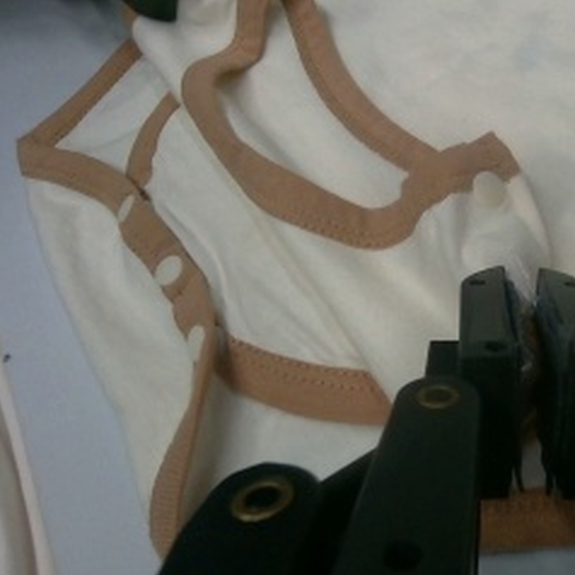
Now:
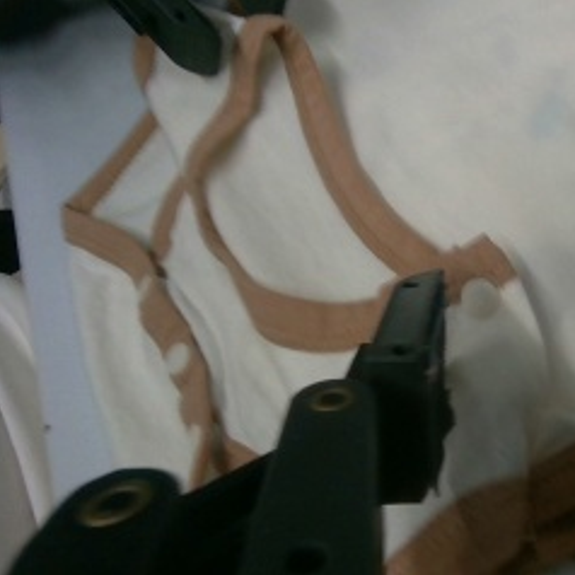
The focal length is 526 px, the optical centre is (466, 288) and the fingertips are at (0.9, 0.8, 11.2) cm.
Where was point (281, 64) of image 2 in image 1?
[283, 13]
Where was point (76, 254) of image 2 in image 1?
[37, 186]
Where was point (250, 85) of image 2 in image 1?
[258, 34]
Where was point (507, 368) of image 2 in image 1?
[518, 247]
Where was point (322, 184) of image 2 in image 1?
[327, 109]
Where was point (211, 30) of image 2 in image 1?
out of view
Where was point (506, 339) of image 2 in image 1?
[515, 227]
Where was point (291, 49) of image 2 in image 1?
[293, 1]
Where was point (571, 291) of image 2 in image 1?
[567, 189]
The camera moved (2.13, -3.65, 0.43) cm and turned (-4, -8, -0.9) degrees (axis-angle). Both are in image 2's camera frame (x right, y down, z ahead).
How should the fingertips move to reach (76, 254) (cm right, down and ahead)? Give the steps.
In image 1: (37, 186)
Lens distortion: small
Without the rotation = (37, 186) rotated by (4, 8, 0.9) degrees = (144, 153)
Shift in y = 153 - 254 = -101 px
Pixels from centre = 153 - 288 = -135 px
Depth = (focal length * move down - pixels from centre * move ahead) / shift = (526 * (-3.65) - (-135) * 0.43) / (-101) = (-1919.9 - (-58.05)) / (-101) = -1861.85 / (-101) = 18.4 cm
Right of the camera ~ -13.8 cm
Down from the camera ~ -1.2 cm
Offset = (right, down, depth) - fingertips = (-13.8, -1.2, 18.4) - (0.9, 0.8, 11.2) = (-14.7, -2.0, 7.2) cm
Between the fingers? no
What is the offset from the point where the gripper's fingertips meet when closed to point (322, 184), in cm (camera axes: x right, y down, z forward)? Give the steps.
In image 1: (327, 109)
Lens distortion: small
Without the rotation = (327, 109) rotated by (4, 8, 0.9) degrees = (404, 71)
Shift in y = 71 - 184 = -113 px
Pixels from centre = 71 - 288 = -217 px
Depth = (focal length * move down - pixels from centre * move ahead) / shift = (526 * (-3.65) - (-217) * 0.43) / (-113) = (-1919.9 - (-93.31)) / (-113) = -1826.59 / (-113) = 16.2 cm
Right of the camera = (x - centre x) * depth / focal length = (322 - 466) * 16.2 / 526 = -4.4 cm
Down from the camera = (y - centre y) * depth / focal length = (184 - 288) * 16.2 / 526 = -3.2 cm
Offset = (right, down, depth) - fingertips = (-4.4, -3.2, 16.2) - (0.9, 0.8, 11.2) = (-5.3, -4.0, 5.0) cm
Between the fingers? no
